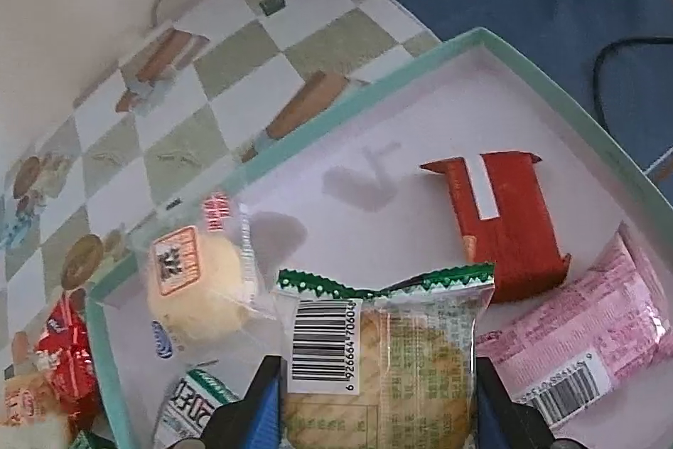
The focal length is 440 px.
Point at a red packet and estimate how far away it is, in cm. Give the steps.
Position in the image: (507, 234)
Edges: (478, 155), (522, 300)
Size in the image = √((522 - 478)² + (300 - 155)²) = 152 px
True size ≈ 6.8 cm
Distance from the camera = focal length × true size / size in the image = 440 × 6.8 / 152 = 19.7 cm
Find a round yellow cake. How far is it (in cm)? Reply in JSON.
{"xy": [197, 284], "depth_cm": 18.4}
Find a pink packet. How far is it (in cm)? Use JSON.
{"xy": [585, 341], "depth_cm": 14.7}
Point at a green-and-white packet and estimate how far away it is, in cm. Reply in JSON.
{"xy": [190, 401], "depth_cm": 18.9}
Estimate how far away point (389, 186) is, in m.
0.231
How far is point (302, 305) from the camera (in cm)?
11.4
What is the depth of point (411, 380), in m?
0.105
